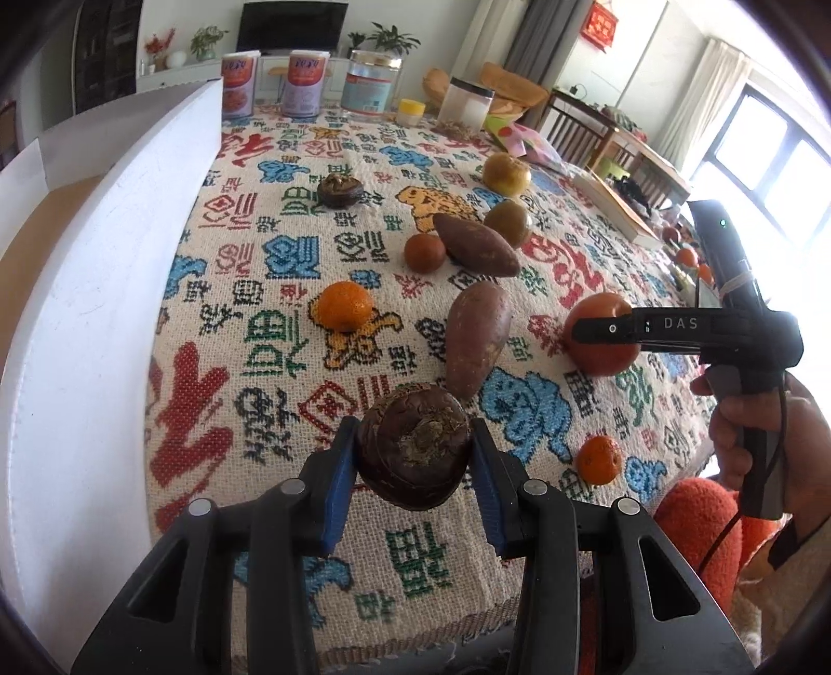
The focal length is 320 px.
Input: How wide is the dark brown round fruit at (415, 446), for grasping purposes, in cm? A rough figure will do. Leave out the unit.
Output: 4
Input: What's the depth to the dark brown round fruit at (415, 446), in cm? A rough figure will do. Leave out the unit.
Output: 10
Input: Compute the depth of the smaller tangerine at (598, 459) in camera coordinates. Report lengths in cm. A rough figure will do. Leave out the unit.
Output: 17
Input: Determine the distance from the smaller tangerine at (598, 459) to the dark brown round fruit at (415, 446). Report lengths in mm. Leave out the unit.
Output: 137
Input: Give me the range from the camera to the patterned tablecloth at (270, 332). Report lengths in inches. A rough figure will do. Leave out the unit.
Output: 7
